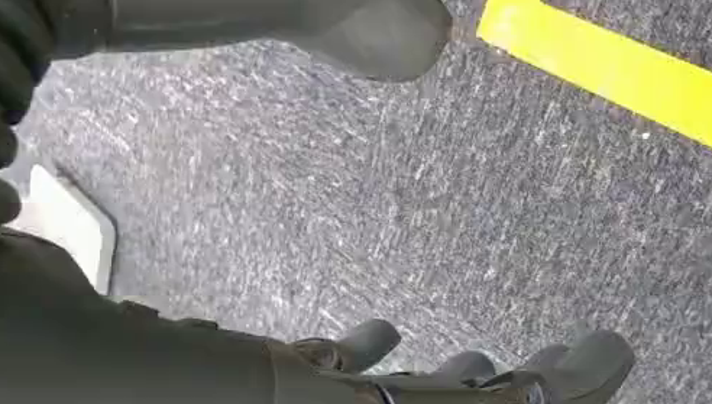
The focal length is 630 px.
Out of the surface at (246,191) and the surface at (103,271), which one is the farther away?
surface at (103,271)
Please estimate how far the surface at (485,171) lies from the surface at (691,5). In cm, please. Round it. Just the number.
28
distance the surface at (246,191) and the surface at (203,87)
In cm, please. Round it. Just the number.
19
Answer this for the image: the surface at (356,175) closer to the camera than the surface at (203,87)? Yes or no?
Yes
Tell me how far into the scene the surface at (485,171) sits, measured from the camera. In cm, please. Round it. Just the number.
73
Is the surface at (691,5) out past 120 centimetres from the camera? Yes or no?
No
